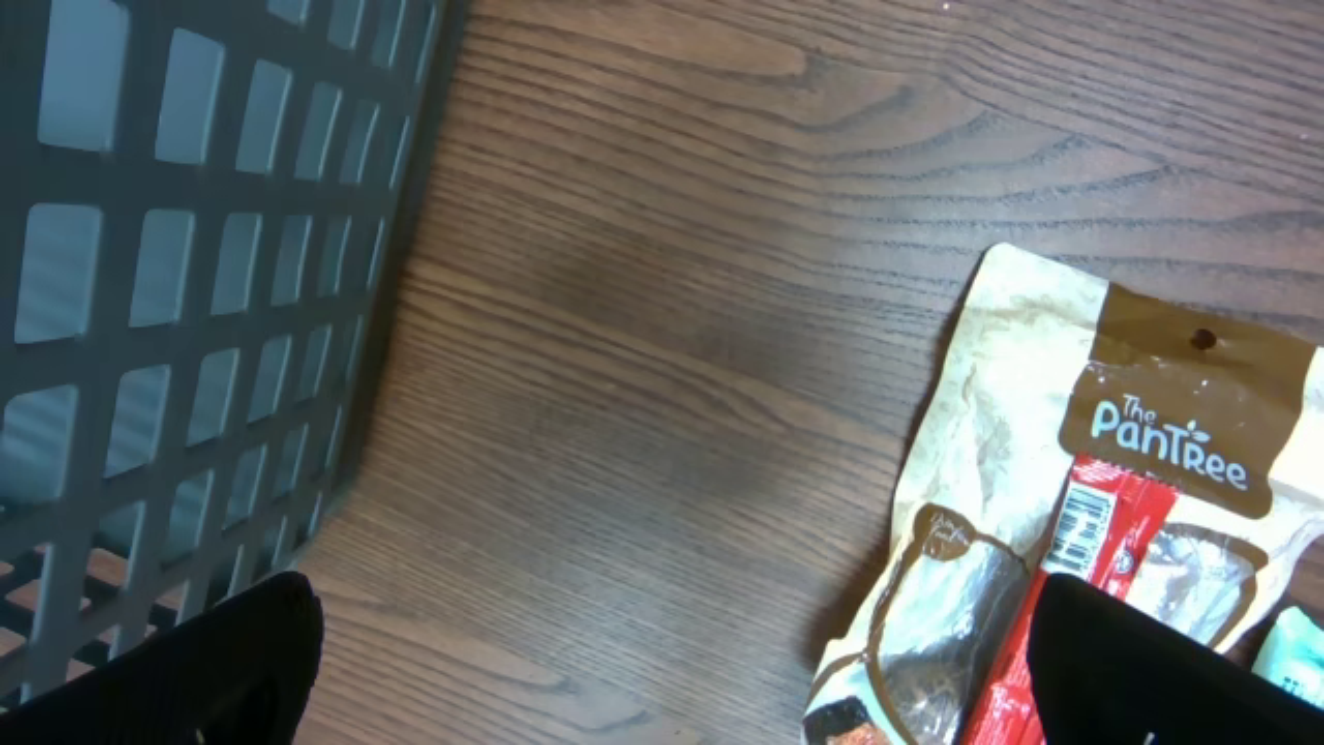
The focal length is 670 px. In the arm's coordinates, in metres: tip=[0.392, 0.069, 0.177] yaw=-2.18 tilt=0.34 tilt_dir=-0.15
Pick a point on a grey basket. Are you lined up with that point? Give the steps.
Grey basket: pixel (218, 123)
Where the gripper would land: (731, 392)
Gap right in the picture ~ -0.100 m
Gap up in the picture ~ 0.077 m
Picture right, in the arm's axes = (cos(yaw), sin(yaw)) = (cos(-2.18), sin(-2.18)) = (-0.572, -0.820)
Picture up, in the arm's axes = (-sin(yaw), cos(yaw)) = (0.820, -0.572)
Move = gap right * picture right + gap up * picture up = -0.100 * (-0.572, -0.820) + 0.077 * (0.820, -0.572) = (0.120, 0.038) m
Goal = tip + move = (0.392, 0.069) + (0.120, 0.038) = (0.512, 0.107) m
Distance to move = sqrt(0.120**2 + 0.038**2) = 0.126 m
Lined up (within 0.02 m)? 0.126 >= 0.02, so no
